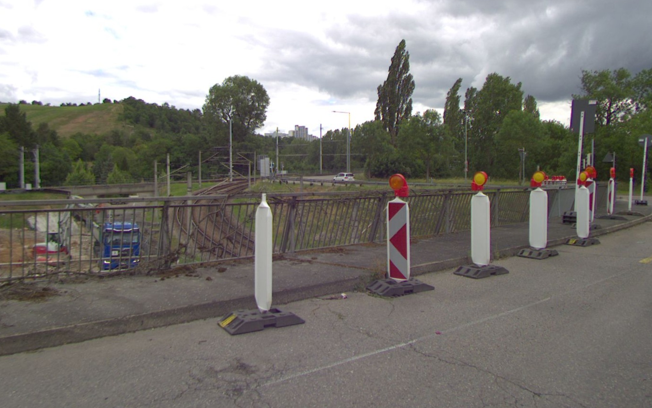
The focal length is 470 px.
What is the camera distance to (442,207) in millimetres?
10414

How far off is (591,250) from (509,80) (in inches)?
3075

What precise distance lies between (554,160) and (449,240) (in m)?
77.4

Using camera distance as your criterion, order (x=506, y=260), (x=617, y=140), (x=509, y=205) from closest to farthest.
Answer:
(x=506, y=260) < (x=509, y=205) < (x=617, y=140)

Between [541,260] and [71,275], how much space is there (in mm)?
33914

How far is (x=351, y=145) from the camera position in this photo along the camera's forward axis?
243 feet

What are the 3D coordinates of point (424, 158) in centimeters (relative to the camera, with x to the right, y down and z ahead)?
(1349, -619, 6620)

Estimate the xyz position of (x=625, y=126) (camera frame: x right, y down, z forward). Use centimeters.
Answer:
(3624, -924, 6020)

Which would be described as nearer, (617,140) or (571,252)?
(571,252)

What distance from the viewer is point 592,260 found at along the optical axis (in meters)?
8.79

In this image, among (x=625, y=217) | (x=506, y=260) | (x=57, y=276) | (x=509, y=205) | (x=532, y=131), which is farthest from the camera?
(x=532, y=131)

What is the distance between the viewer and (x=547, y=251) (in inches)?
358

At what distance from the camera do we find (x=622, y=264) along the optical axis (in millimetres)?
8460

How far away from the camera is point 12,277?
104 ft

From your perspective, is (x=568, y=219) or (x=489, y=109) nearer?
(x=568, y=219)

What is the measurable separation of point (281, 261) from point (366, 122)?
41.0 m

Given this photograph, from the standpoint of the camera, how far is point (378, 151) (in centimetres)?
7237

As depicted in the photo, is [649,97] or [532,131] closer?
[532,131]

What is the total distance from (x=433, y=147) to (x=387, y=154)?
7195 mm

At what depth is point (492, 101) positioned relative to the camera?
264ft

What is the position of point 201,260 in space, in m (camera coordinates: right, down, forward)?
(-8.72, 3.80, 32.50)

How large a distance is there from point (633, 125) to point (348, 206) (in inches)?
2523

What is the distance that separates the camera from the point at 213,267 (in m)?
31.0
